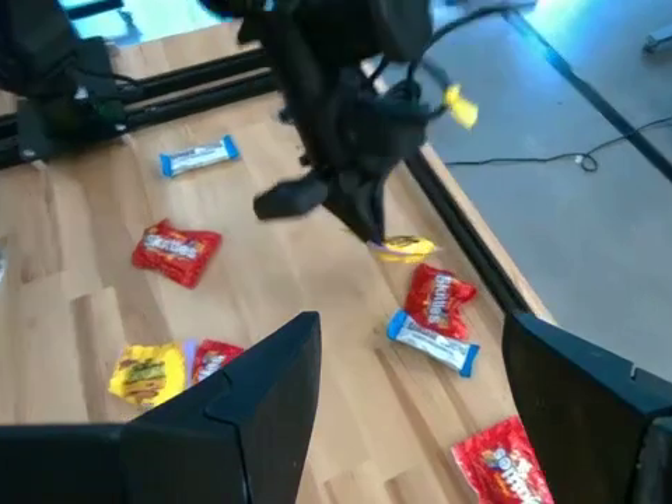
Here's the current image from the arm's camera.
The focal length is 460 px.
**What's the camera depth reading for the surface at (x=662, y=100)? Answer in centimeters. Number only.**
183.1

**If you measured from the camera, would the surface at (x=230, y=193) or the surface at (x=275, y=412) be closer?**
surface at (x=275, y=412)

**Next: the surface at (x=591, y=392) or the surface at (x=319, y=413), which is closer to the camera?**
surface at (x=591, y=392)

**Report the depth value at the surface at (x=556, y=205). Answer in centimeters. Number only.**
157.1

**Are the camera and the surface at (x=511, y=210) separated by more than 300 centimeters?**
No.

**Compute the norm of the vector from the surface at (x=319, y=413) to the surface at (x=511, y=210). Answer in centimeters. Number only.**
134.1

